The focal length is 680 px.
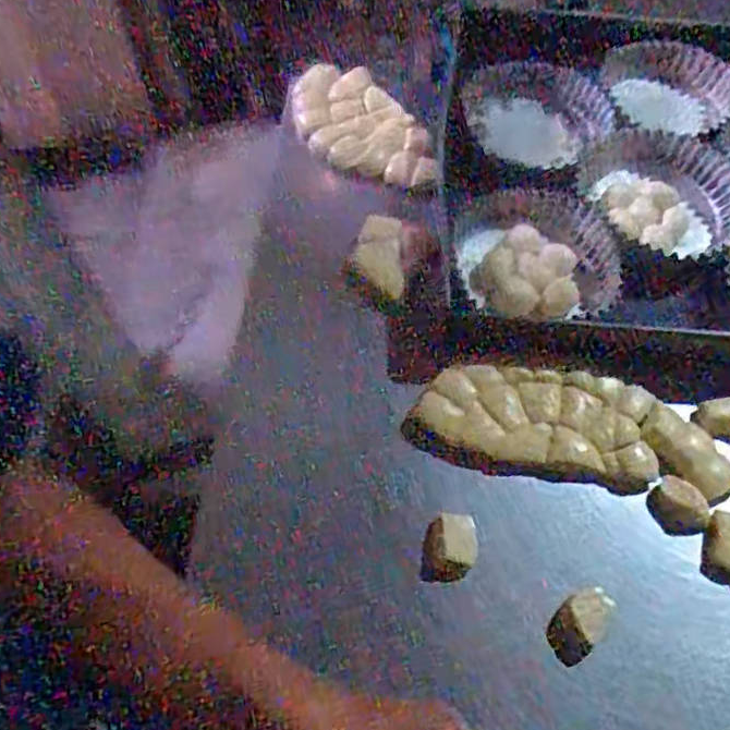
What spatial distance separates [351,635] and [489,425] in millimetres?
203

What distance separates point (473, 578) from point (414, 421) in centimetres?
13.3

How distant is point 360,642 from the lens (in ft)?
1.610

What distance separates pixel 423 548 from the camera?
0.533 metres

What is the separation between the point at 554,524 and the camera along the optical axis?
0.560 m

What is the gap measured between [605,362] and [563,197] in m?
0.186

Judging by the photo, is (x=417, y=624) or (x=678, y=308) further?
(x=678, y=308)

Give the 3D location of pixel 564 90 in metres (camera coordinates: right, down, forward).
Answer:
(0.245, -0.333, 0.800)

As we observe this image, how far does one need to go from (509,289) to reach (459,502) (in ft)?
0.689

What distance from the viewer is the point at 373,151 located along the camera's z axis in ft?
2.492

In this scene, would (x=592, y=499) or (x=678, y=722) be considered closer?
(x=678, y=722)

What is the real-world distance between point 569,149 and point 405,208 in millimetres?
209

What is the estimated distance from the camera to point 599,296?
0.631m

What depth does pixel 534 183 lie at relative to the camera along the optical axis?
69.8cm

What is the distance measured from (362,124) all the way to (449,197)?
0.145 metres

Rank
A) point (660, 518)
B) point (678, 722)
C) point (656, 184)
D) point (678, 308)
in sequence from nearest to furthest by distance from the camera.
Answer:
point (678, 722), point (660, 518), point (678, 308), point (656, 184)

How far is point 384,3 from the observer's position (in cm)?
67.8

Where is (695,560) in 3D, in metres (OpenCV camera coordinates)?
(0.265, 0.155, 0.538)

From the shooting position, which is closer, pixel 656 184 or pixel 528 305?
pixel 528 305

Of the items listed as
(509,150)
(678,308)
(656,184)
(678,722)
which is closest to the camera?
(678,722)

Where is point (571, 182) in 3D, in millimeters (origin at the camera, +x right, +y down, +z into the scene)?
(217, -191, 692)

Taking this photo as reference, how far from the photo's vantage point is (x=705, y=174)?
71.2 centimetres

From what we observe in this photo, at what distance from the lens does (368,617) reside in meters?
0.499
